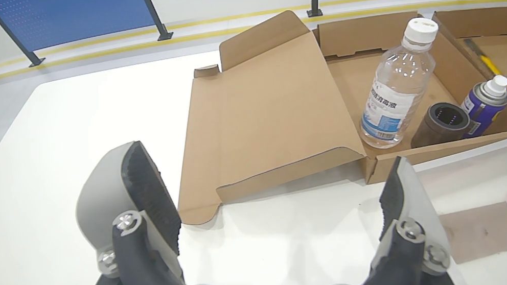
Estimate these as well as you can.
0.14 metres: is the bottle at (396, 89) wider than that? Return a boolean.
false
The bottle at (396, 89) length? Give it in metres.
around 0.182 metres
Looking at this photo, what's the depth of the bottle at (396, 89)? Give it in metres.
Roughly 0.288 metres from the viewpoint.
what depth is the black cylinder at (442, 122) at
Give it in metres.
Roughly 0.306 metres.
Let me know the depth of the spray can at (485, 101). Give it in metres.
0.289 metres, roughly.
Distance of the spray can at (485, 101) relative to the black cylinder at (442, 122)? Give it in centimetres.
roughly 5.5 centimetres
